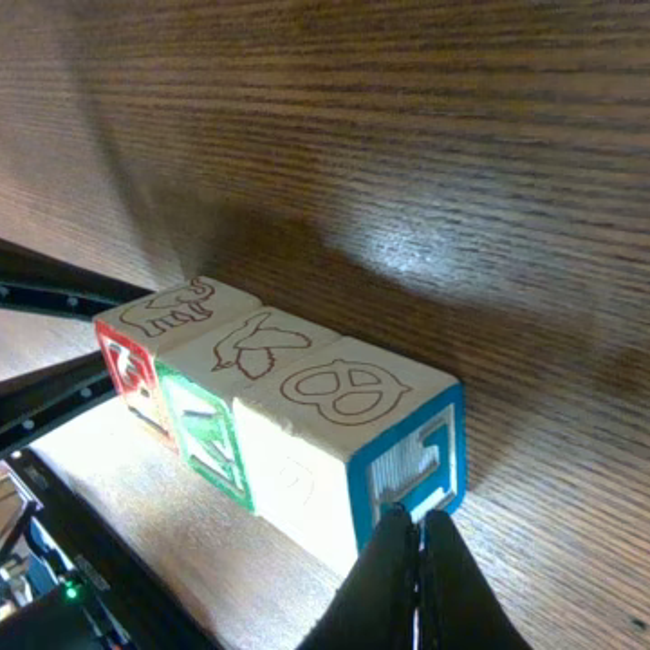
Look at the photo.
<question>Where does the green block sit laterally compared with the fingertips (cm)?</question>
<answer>left 4.4 centimetres</answer>
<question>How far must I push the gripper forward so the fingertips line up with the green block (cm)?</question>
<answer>approximately 2.9 centimetres</answer>
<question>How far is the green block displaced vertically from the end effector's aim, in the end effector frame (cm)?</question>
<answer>up 0.4 centimetres</answer>
